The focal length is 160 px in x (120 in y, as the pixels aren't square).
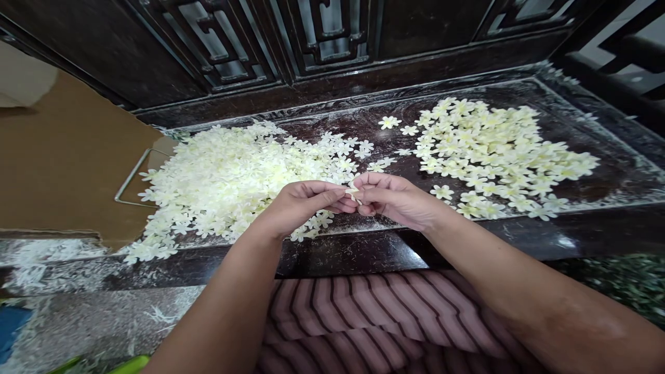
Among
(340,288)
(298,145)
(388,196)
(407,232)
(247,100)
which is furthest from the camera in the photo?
(247,100)

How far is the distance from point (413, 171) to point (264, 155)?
28.4 centimetres

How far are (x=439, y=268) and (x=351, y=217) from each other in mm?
148

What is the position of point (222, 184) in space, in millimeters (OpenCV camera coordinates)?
(-184, -8, 287)

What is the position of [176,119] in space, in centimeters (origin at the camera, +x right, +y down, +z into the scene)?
(-40.0, -24.1, 43.1)

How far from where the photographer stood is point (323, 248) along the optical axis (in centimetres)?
25.4

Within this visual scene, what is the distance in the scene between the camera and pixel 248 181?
0.903ft

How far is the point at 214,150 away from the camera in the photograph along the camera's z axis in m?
0.330

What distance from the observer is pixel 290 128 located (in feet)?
1.301

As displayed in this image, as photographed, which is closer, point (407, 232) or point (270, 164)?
point (407, 232)

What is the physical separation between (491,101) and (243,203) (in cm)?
55.0

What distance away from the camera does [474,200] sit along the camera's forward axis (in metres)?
0.248

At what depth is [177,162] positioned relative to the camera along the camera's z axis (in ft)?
1.080

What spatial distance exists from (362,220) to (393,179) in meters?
0.118

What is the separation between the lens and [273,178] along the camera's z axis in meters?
0.279

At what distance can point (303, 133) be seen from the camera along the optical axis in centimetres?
38.1

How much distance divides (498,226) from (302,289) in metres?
0.294

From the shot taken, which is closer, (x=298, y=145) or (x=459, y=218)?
(x=459, y=218)

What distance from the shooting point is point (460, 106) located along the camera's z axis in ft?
1.076

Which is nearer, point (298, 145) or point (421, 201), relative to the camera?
point (421, 201)

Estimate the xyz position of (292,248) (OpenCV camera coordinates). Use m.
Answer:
(-0.056, 0.128, 0.261)

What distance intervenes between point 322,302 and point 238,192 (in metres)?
0.234

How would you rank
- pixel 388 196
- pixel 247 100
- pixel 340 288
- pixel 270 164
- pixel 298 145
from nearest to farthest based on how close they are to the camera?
1. pixel 388 196
2. pixel 340 288
3. pixel 270 164
4. pixel 298 145
5. pixel 247 100
